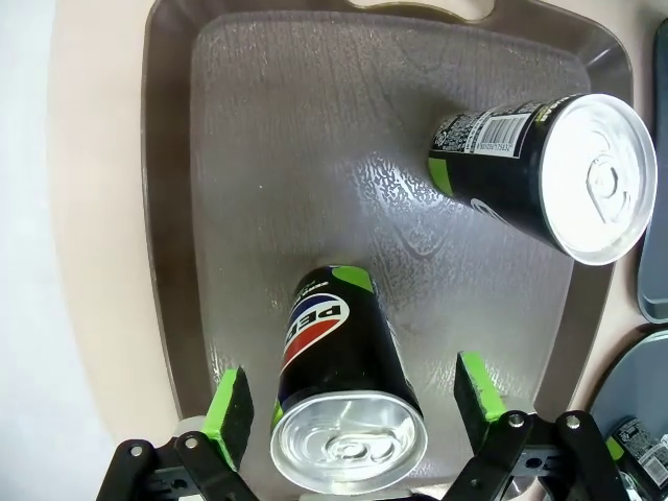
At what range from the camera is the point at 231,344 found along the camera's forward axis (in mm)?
234

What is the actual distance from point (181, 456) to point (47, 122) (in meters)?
0.224

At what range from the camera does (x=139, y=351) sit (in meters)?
0.234

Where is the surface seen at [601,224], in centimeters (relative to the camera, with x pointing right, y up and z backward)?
(8.1, 1.4, -9.7)

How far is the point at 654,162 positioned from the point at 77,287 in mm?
315

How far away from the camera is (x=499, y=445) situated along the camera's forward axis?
8.1 centimetres

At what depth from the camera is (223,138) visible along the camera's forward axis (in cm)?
19.1

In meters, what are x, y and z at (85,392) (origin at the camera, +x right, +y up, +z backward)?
(-0.208, -0.100, -0.246)

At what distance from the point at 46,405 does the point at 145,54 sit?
30.3 centimetres

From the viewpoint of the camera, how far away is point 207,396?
9.61 inches

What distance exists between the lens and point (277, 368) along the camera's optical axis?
0.243 m

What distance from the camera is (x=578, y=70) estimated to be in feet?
0.608

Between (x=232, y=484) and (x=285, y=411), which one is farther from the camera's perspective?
(x=285, y=411)

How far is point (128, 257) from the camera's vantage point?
0.211 m

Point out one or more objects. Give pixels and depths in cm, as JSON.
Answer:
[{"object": "Pepsi can", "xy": [340, 365], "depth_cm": 12.2}]

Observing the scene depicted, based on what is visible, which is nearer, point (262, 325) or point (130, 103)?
point (130, 103)

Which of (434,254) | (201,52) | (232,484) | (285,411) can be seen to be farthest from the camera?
(434,254)

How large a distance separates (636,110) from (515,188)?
0.206m
